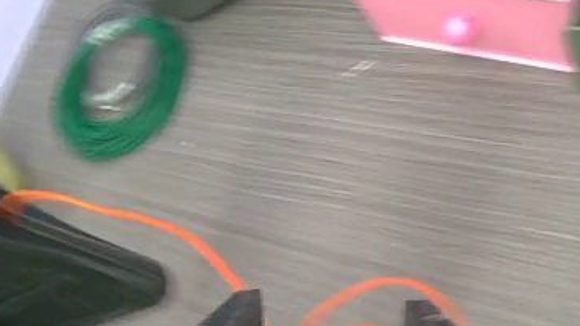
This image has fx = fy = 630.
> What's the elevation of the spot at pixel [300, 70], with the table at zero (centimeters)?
0.0 centimeters.
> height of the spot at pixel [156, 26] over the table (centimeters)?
1.8 centimeters.
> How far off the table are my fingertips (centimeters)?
23.5 centimeters.
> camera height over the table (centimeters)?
36.6 centimeters.
